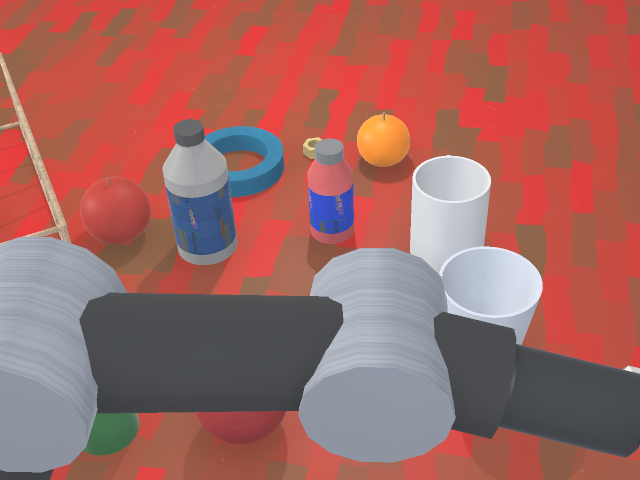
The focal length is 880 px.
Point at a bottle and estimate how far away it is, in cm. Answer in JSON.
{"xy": [199, 197], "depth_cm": 89.5}
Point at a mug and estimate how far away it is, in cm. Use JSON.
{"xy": [448, 219], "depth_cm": 87.8}
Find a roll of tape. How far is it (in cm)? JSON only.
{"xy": [252, 143], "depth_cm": 110.4}
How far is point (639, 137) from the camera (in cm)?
110.2
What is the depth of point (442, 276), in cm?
78.8
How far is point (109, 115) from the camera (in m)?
1.189
